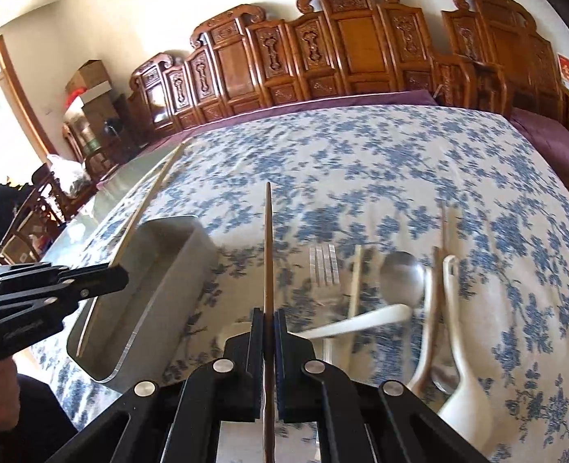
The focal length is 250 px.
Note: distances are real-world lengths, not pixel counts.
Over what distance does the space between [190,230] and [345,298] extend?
20.0cm

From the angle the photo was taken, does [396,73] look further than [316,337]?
Yes

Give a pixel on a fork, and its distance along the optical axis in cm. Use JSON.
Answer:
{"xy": [323, 265], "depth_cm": 24.5}

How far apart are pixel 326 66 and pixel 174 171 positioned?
0.97 m

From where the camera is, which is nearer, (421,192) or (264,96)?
(421,192)

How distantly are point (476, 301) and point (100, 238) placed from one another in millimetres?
660

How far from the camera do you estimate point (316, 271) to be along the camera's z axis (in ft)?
0.79

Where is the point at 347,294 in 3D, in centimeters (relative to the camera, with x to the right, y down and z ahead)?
(5.6, 5.5, 21.3)

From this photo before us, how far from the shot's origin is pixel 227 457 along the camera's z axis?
12.6 centimetres

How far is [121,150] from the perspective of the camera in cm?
157.3

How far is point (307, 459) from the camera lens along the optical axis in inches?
4.64

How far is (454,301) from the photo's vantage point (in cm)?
16.9

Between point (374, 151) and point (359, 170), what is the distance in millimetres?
72

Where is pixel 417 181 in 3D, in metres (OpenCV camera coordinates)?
(0.179, -0.071, 0.301)

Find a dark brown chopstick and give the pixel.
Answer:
(267, 244)

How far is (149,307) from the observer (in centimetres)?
18.9

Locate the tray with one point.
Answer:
(163,273)

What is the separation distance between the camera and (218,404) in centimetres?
5.9

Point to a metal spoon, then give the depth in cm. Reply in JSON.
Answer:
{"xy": [402, 274], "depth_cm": 19.9}

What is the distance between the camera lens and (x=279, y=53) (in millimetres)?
1102

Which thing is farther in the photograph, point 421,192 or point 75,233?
point 75,233

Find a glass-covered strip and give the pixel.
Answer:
(105, 209)
